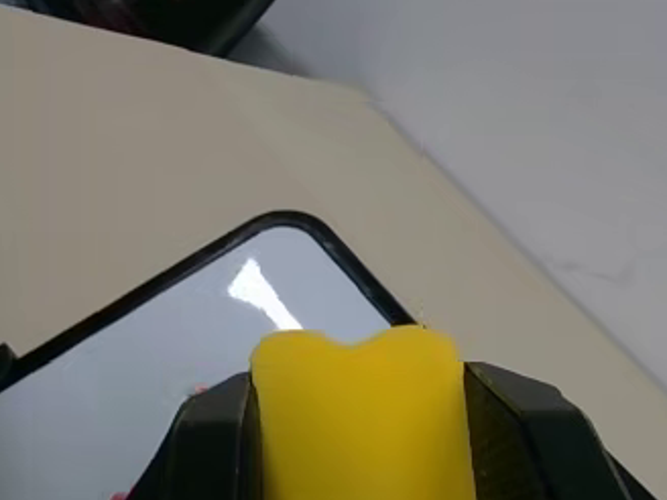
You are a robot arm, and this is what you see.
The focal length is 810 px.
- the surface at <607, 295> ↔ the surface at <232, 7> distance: 45.8 cm.
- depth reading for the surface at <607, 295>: 65.4 cm.
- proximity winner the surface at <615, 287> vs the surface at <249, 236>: The surface at <249, 236>.
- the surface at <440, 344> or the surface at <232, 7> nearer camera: The surface at <440, 344>.
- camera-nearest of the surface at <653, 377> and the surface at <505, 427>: The surface at <505, 427>.
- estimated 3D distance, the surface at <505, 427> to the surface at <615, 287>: 60.2 cm.
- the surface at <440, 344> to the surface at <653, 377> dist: 59.0 cm.
